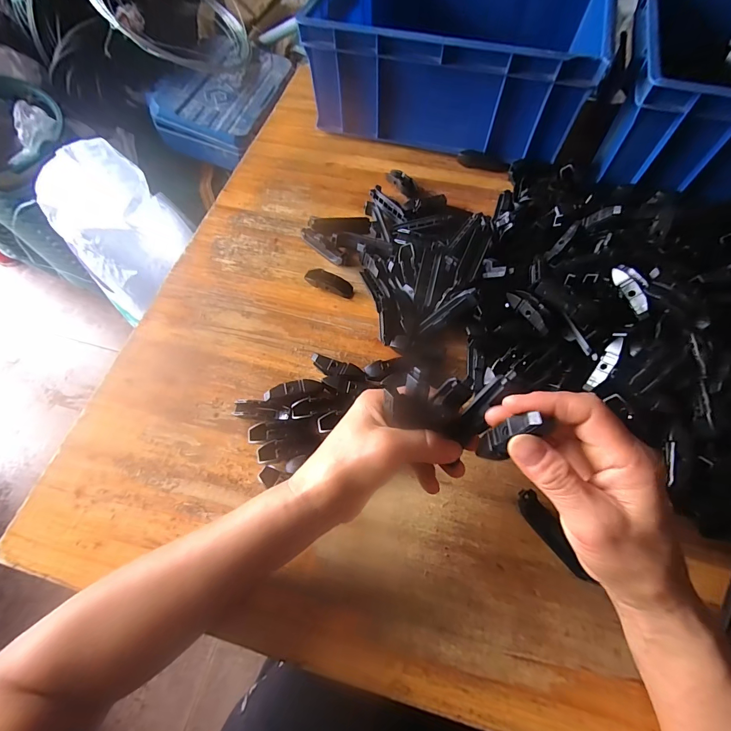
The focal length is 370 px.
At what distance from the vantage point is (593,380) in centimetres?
31.3

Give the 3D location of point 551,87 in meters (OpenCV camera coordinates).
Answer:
(0.200, -0.300, 0.399)

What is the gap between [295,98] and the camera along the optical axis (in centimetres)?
57.9

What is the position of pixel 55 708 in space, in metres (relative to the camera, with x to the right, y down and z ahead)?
(-0.172, 0.191, 0.205)

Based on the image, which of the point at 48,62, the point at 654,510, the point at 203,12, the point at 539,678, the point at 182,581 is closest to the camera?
the point at 654,510

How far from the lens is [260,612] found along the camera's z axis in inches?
10.38

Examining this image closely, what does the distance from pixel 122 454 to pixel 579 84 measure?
0.58 metres

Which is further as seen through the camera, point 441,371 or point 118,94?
point 118,94

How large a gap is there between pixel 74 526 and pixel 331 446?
0.24m

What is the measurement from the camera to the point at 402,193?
0.46 metres

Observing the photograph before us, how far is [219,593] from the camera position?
0.772 feet

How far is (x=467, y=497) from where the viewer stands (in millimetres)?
305

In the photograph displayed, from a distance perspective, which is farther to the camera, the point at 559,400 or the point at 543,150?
the point at 543,150

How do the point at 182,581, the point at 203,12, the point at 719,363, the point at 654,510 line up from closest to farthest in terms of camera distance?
the point at 654,510, the point at 182,581, the point at 719,363, the point at 203,12

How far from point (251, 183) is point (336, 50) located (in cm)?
17.9

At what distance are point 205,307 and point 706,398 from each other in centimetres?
45.7

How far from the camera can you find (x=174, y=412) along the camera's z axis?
341 mm

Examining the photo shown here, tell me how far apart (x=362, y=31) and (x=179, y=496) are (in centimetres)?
50.9

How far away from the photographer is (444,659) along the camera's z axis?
25.5 cm

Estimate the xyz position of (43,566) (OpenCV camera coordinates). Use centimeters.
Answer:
(-25.3, 15.8, 29.0)

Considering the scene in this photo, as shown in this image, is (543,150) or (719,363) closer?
(719,363)

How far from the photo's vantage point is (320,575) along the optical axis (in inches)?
10.95

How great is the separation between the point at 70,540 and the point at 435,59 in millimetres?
577
